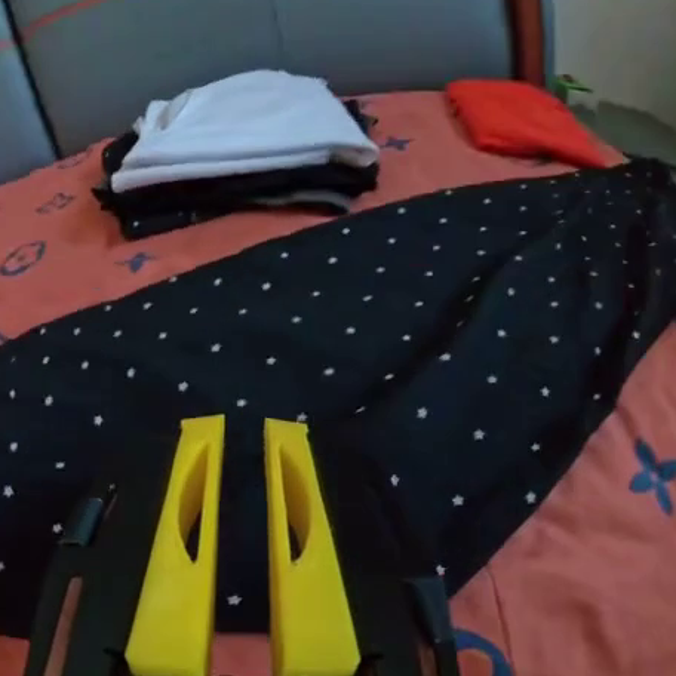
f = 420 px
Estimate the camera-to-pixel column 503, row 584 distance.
roughly 16.9cm

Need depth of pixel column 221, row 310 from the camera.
roughly 28.1cm

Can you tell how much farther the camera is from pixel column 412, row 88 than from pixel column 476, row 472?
roughly 48.9cm

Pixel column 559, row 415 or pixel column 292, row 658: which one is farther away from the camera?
pixel column 559, row 415

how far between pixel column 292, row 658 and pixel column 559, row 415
roughly 21.8cm

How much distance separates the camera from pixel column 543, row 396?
roughly 23.4cm

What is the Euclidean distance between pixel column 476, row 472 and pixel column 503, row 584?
roughly 5.6cm

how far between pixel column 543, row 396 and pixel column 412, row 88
roughly 65.5cm

